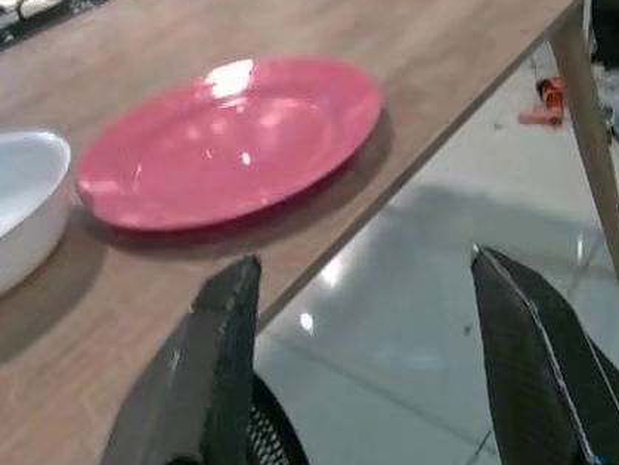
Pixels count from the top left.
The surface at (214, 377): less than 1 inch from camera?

no

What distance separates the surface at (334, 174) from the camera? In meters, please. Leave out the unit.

0.349

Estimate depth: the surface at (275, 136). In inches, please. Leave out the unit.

15.4

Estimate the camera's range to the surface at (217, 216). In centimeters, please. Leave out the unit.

33.0

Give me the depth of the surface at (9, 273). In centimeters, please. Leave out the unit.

32.4

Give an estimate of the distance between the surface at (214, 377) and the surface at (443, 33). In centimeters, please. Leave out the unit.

44.8

